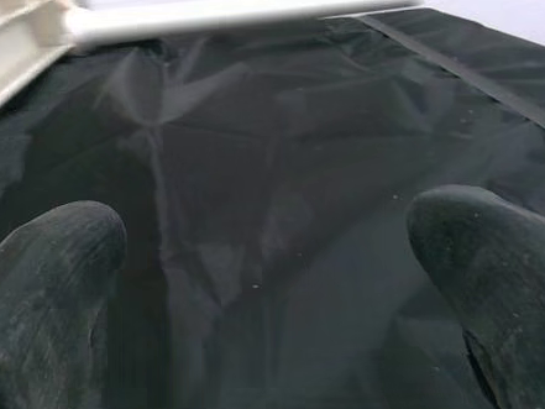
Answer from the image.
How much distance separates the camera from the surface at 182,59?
52 cm.

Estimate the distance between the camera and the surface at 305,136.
35 cm.

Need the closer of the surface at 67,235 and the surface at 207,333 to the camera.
The surface at 67,235.

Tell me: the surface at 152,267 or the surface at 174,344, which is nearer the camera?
The surface at 174,344.

